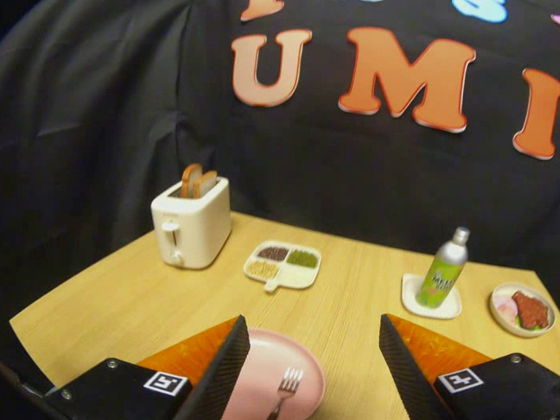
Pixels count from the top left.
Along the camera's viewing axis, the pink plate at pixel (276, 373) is 30.7 cm out.
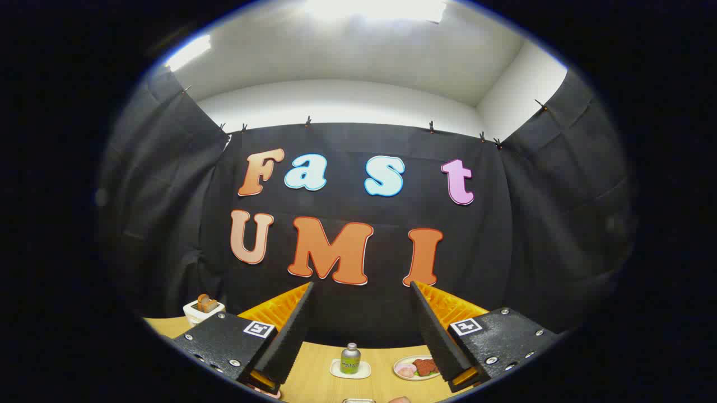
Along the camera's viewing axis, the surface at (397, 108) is 178.9 cm out.
